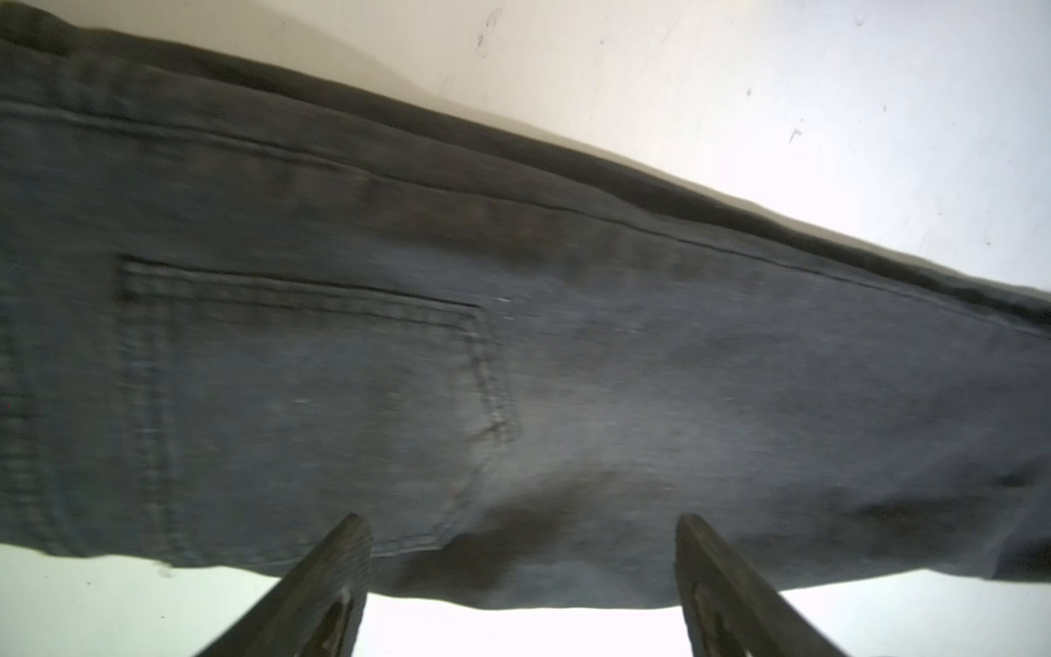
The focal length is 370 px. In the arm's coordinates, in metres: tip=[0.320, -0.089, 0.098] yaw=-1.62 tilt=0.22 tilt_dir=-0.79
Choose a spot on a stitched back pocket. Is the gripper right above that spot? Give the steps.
Stitched back pocket: pixel (307, 409)
Where the gripper would land: (497, 409)
Offset right in the picture ≈ -0.072 m
Offset up in the picture ≈ 0.006 m
Picture right, in the arm's axes = (cos(yaw), sin(yaw)) = (cos(-1.62), sin(-1.62)) = (-0.049, -0.999)
Picture up, in the arm's axes = (-sin(yaw), cos(yaw)) = (0.999, -0.049)
Move = offset right * picture right + offset up * picture up = -0.072 * (-0.049, -0.999) + 0.006 * (0.999, -0.049) = (0.010, 0.072) m
New position = tip + move = (0.320, -0.089) + (0.010, 0.072) = (0.330, -0.017) m
Length of the move = sqrt(0.010^2 + 0.072^2) = 0.073 m
Lined up (within 0.02 m)? 0.073 >= 0.02, so no
